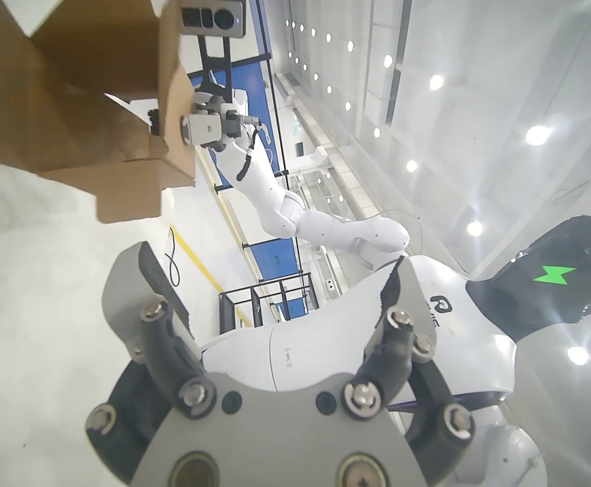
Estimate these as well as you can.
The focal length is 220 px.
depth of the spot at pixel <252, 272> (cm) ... 488
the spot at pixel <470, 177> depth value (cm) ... 328
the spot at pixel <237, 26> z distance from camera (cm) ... 19
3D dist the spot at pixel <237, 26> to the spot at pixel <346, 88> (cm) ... 634
